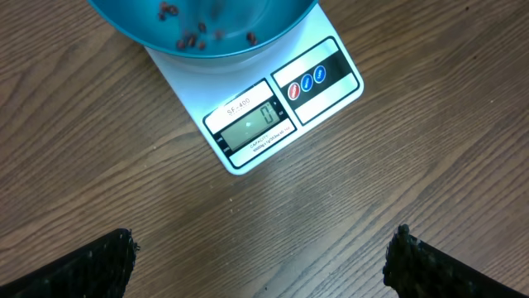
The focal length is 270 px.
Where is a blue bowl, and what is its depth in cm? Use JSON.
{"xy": [267, 17], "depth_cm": 23.6}
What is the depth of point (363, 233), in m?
0.270
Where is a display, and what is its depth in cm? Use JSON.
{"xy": [258, 121], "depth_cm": 24.5}
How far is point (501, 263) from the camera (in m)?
0.279
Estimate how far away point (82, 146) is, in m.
0.252
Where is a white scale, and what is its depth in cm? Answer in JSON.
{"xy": [259, 98], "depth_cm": 24.2}
